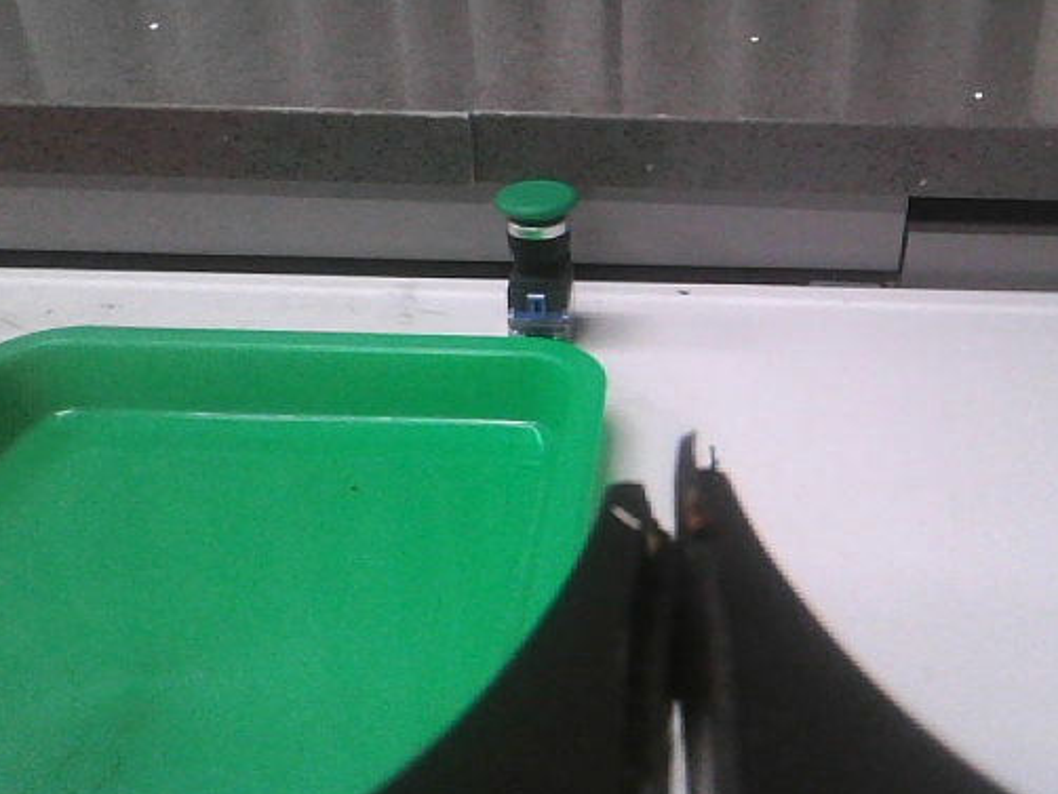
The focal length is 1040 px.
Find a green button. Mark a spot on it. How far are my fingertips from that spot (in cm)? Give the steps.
Where the fingertips would meet: at (677, 559), depth ≈ 11.7 cm
Green button: at (534, 203), depth ≈ 46.4 cm
Ahead = object depth − fingertip depth = 46.4 − 11.7 = 34.7 cm
Right of the fingertips ≈ -5.5 cm
Down from the fingertips ≈ -6.4 cm
Straight-line distance = √(ahead² + right² + down²) = √(34.7² + (-5.5)² + (-6.4)²) = 35.7 cm
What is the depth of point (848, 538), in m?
0.38
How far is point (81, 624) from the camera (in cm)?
33.5
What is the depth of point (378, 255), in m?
0.57
